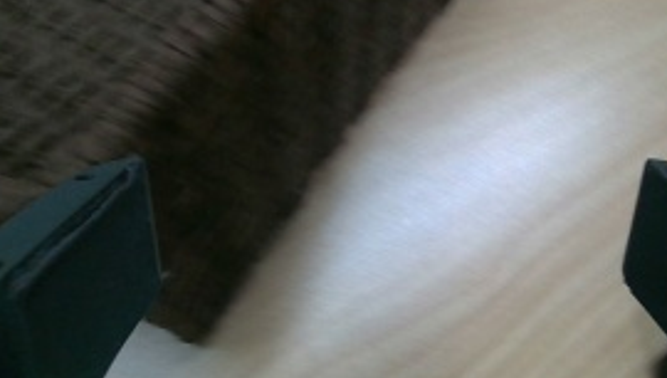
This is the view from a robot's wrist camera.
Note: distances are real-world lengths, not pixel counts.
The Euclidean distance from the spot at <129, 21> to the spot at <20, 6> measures 5.3 centimeters.
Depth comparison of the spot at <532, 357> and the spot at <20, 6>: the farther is the spot at <20, 6>.
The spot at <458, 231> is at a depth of 21.5 centimeters.
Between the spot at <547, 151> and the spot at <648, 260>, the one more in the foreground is the spot at <648, 260>.
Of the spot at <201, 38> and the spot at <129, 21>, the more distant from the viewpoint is the spot at <129, 21>.
